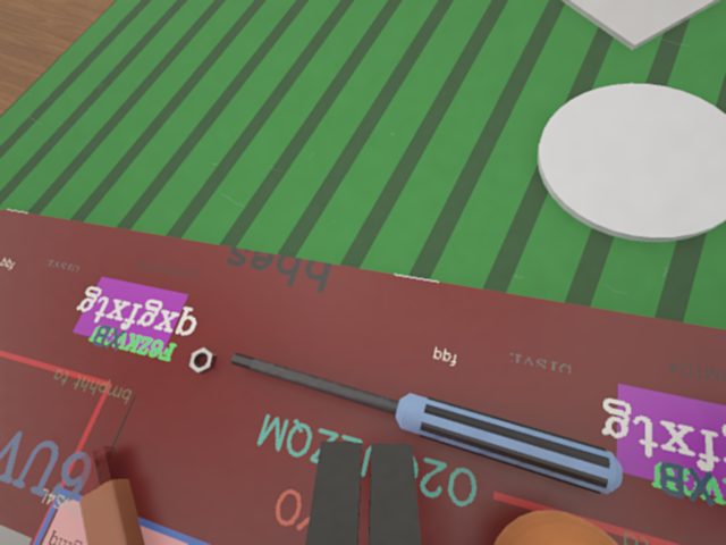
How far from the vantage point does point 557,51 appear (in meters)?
0.230

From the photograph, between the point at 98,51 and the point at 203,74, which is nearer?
the point at 203,74

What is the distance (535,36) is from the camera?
238 mm

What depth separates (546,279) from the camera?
7.01 inches

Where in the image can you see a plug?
(107, 501)

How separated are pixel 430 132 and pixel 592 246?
0.101 m

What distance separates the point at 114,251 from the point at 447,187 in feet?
0.595

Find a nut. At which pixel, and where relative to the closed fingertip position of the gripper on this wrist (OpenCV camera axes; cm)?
(199,357), offset (-7.6, -2.0, 5.5)

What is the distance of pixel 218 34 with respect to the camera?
28.9 centimetres

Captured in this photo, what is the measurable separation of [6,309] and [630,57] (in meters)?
0.361

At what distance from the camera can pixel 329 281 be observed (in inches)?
7.61

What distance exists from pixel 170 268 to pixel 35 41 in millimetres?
1952

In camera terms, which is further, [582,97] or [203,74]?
[203,74]

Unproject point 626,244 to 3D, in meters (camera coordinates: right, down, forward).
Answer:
(0.115, -0.012, 0.179)

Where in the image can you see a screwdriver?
(473, 432)

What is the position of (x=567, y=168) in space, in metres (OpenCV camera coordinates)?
(0.097, -0.049, 0.194)

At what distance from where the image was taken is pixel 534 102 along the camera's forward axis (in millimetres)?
218

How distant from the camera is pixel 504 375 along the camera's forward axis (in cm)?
16.3

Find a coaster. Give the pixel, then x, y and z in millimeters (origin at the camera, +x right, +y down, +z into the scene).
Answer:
(638, 161), at (128, -51, 190)

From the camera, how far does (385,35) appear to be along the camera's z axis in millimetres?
260

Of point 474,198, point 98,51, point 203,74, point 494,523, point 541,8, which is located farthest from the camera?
point 98,51
